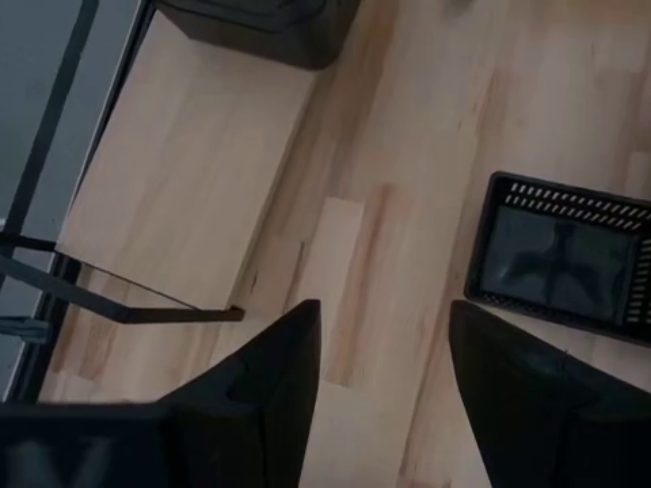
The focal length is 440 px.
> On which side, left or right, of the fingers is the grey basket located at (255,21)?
left
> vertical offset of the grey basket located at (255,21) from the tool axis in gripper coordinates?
up: 4.3 in
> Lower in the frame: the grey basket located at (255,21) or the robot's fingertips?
the robot's fingertips
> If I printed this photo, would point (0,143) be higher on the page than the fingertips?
yes
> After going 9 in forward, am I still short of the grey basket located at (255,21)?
yes
